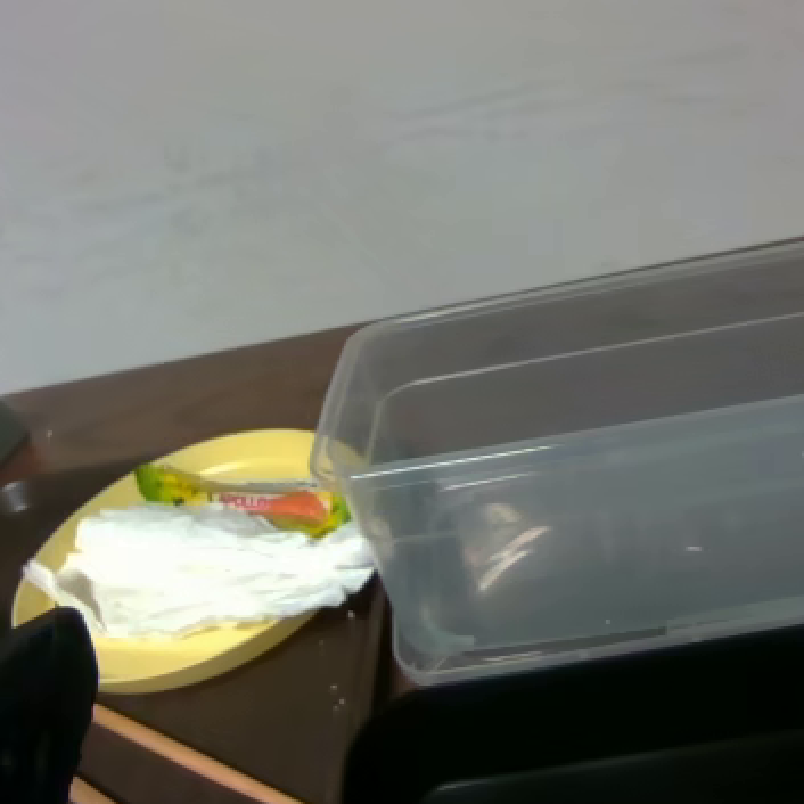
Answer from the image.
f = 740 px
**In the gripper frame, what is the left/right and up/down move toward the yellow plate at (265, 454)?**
11.5 centimeters left, then 14.3 centimeters down

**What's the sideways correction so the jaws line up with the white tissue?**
13.8 centimeters left

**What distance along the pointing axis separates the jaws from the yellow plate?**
approximately 32.7 centimeters

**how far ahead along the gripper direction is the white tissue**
approximately 22.7 centimeters

